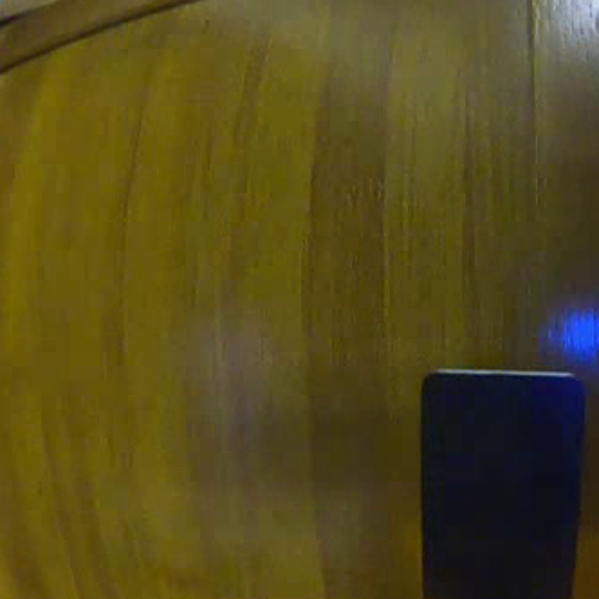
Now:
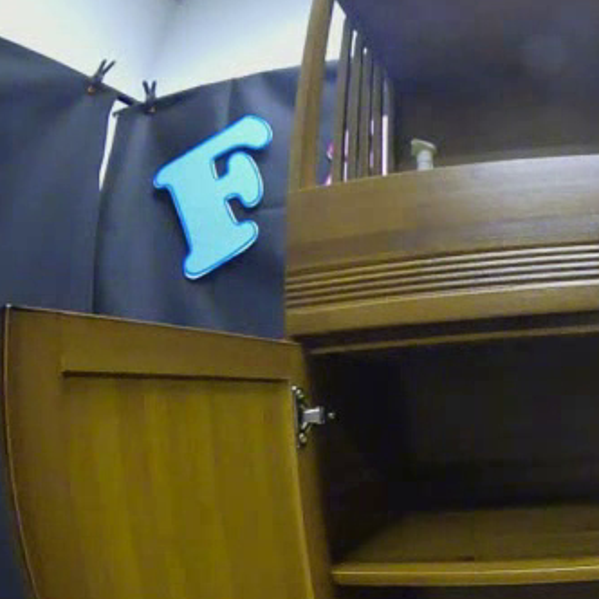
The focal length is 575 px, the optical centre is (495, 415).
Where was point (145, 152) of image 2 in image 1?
out of view
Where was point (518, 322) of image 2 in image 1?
out of view
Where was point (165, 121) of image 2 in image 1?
out of view
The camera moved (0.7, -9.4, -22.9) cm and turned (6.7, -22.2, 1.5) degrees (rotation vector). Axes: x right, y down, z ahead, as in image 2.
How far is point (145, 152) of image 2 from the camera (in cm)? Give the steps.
Match in image 1: out of view, so can't triangulate
Estimated depth ≈ 92.1 cm
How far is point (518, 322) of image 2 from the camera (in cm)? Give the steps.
Match in image 1: out of view, so can't triangulate
Estimated depth ≈ 42.6 cm
